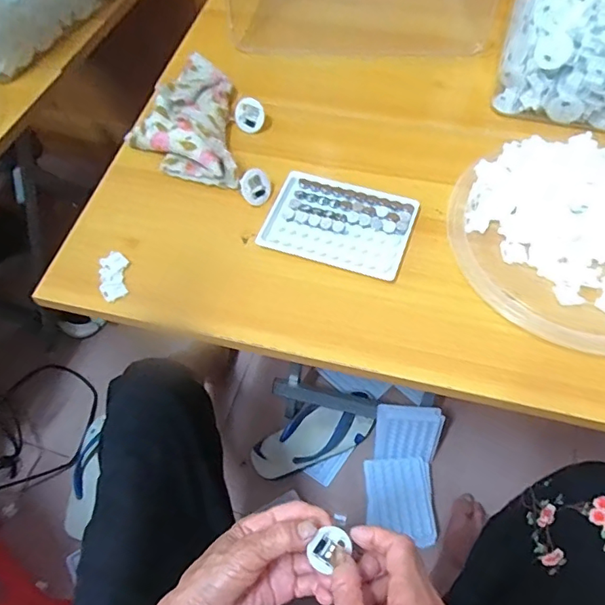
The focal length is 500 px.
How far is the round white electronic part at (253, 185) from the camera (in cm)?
48.9
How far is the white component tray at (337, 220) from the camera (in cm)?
47.6
